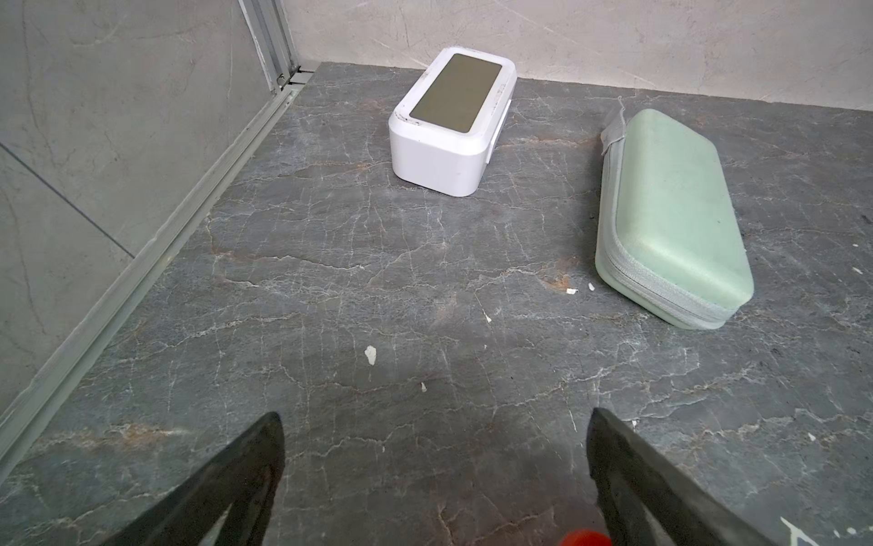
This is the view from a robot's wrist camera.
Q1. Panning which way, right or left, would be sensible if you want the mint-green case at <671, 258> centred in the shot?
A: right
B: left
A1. A

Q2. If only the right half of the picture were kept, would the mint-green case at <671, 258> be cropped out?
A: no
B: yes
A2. A

